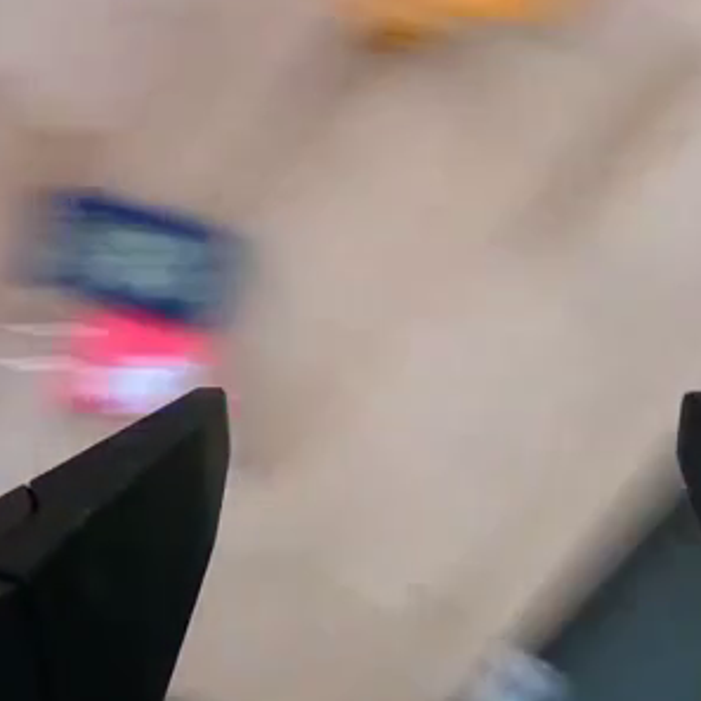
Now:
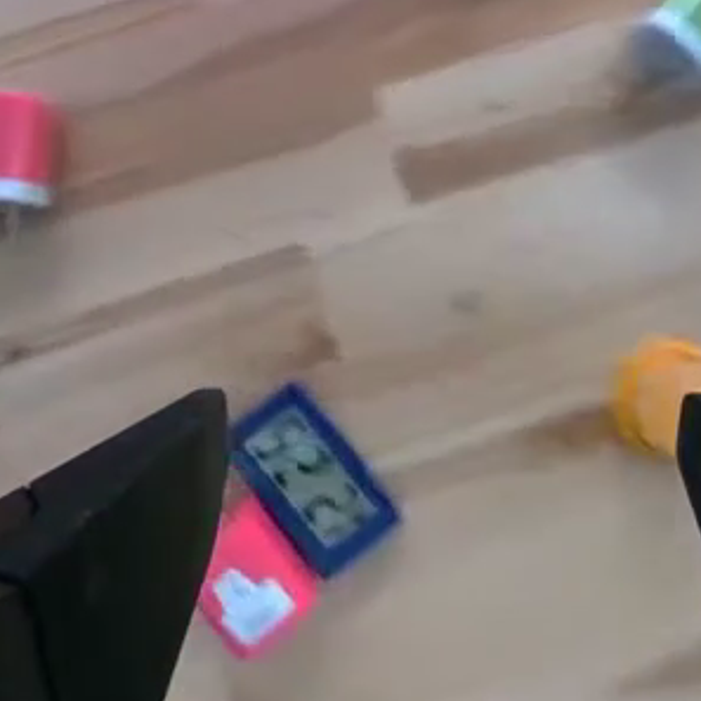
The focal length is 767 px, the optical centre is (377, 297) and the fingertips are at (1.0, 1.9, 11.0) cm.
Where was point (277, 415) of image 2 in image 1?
[90, 225]
